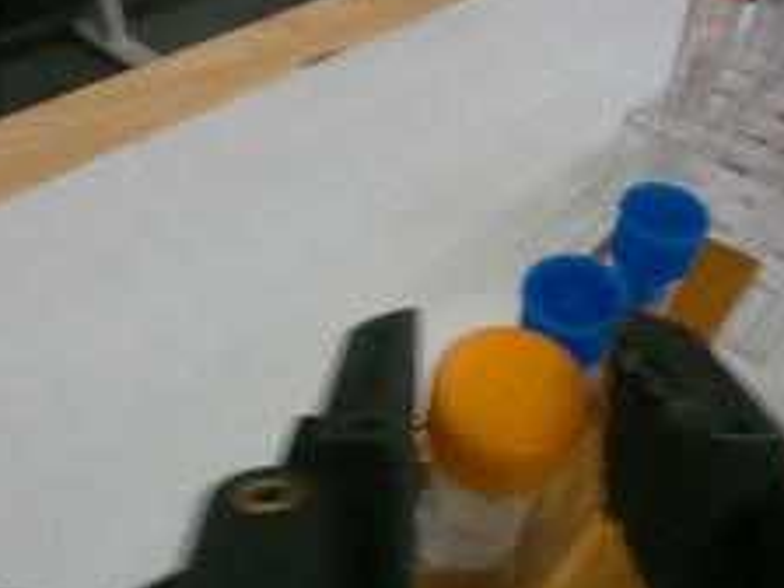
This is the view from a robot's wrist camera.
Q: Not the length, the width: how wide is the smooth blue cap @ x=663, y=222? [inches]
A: About 0.5 in.
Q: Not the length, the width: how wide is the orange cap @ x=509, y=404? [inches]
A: About 0.7 in.
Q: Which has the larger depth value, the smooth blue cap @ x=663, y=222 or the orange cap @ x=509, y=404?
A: The smooth blue cap.
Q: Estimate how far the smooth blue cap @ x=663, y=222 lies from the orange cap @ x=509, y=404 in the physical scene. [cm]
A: About 6.7 cm.
